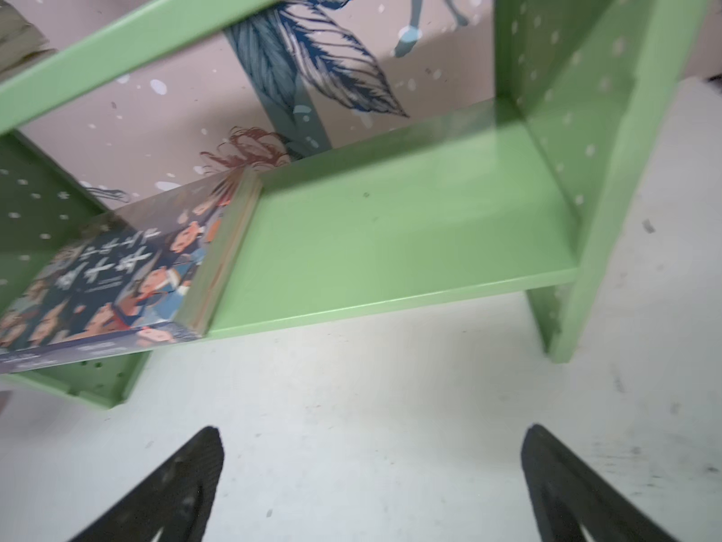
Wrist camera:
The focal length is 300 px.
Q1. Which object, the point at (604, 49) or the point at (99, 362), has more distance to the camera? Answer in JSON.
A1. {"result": "point at (99, 362)"}

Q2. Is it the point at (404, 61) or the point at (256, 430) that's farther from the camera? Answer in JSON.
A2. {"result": "point at (404, 61)"}

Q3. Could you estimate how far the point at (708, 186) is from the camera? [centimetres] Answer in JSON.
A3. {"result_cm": 28.5}

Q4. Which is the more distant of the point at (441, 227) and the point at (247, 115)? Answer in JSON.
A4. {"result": "point at (247, 115)"}

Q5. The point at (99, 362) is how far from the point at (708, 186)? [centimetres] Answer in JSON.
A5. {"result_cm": 69.1}

